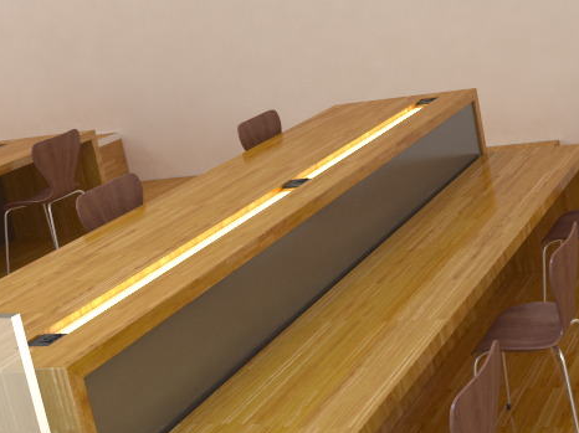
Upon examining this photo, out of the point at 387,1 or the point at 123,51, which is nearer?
the point at 387,1

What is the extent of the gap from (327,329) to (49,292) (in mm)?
808

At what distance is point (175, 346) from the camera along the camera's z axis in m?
2.92

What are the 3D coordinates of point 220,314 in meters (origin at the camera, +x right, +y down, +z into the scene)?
(-0.19, 0.27, 3.12)

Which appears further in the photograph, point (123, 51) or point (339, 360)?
point (123, 51)

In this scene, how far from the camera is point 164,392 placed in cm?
287

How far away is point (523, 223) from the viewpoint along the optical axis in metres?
3.96

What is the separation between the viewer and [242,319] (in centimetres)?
322

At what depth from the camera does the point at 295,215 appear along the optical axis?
352 centimetres

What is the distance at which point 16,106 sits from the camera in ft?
27.3

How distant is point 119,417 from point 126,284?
20.3 inches

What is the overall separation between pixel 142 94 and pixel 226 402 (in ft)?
16.7

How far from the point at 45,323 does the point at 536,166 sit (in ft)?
8.45

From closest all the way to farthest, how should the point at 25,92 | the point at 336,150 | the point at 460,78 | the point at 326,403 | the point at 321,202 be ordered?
the point at 326,403, the point at 321,202, the point at 336,150, the point at 460,78, the point at 25,92

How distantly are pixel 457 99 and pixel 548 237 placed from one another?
84 centimetres

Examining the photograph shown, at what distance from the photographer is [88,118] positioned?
317 inches

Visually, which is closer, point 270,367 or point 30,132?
point 270,367

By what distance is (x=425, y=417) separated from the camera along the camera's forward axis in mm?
4007

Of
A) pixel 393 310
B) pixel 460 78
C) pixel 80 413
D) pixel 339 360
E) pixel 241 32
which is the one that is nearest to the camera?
pixel 80 413

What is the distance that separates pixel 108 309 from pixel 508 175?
2340 mm

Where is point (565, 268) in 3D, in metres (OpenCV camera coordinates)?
(0.86, 0.16, 3.37)

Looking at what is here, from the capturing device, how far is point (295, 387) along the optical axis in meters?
2.95

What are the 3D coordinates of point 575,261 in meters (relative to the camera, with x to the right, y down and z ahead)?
(0.92, 0.15, 3.50)
